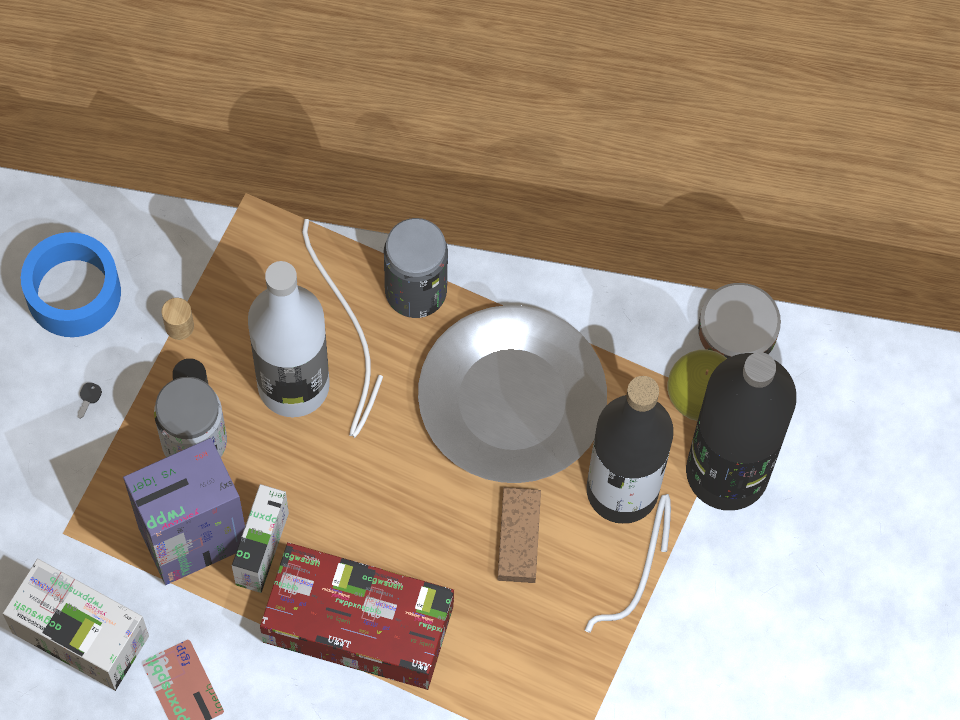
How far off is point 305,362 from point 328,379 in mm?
131

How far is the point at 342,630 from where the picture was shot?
2928mm

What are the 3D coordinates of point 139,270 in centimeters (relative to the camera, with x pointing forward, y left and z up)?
(312.9, 36.4, 9.6)

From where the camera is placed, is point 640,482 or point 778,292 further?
point 778,292

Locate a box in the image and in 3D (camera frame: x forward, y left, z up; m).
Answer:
(260, 538), at (2.950, 0.221, -0.180)

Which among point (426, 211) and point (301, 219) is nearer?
point (301, 219)

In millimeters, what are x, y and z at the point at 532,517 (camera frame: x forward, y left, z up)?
(3018, -54, -162)

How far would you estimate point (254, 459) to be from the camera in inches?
120.35

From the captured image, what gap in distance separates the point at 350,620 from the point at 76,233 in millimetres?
518

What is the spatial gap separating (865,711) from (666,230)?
1001 mm

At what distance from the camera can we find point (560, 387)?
3.09 meters

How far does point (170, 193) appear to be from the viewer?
12.530 ft

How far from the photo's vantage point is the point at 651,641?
9.832ft

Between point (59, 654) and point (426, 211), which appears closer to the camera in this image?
point (59, 654)

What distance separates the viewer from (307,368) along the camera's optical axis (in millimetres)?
2953

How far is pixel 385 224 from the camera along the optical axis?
3.81 meters

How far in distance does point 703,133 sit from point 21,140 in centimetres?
89.7

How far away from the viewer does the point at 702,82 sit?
389.0cm
